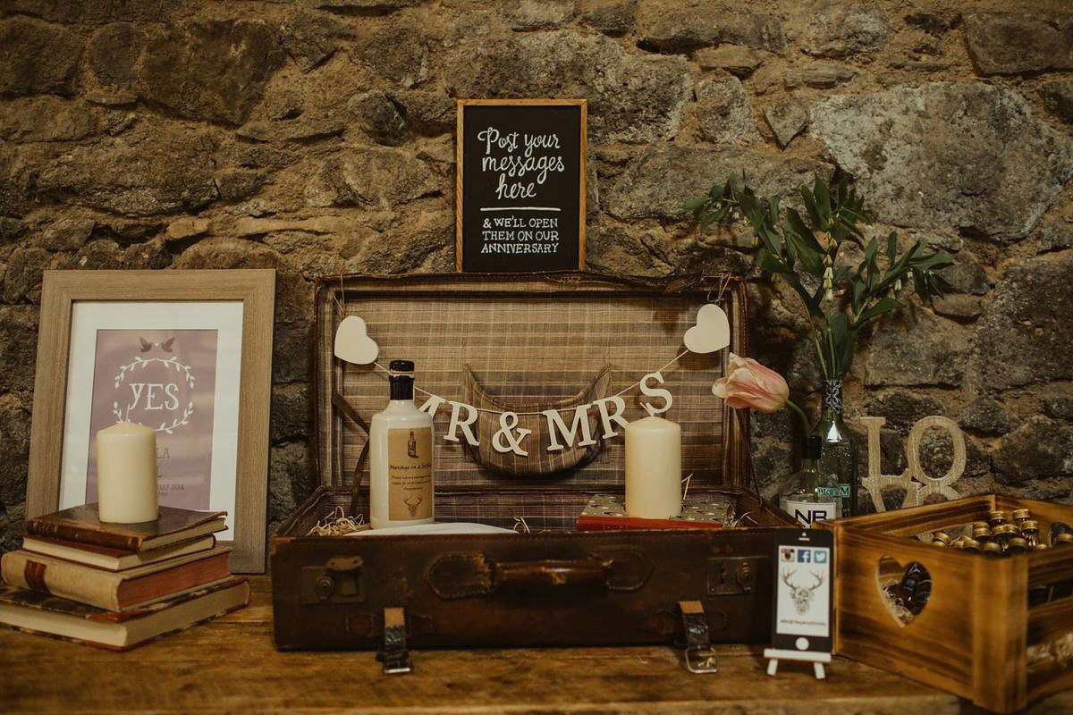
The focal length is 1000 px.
### Grasp planning: width of the vintage brown suitcase at (542, 505), in metres? Reply in plain English.
I'd put it at 0.7 metres.

### Figure out the length of the brown leather book at (127, 533). [metres] Reply in plain English.
Roughly 0.2 metres.

### Give me the longest visible dimension of the white glass bottle at (401, 457). [metres] Reply in plain English.
About 0.2 metres, I think.

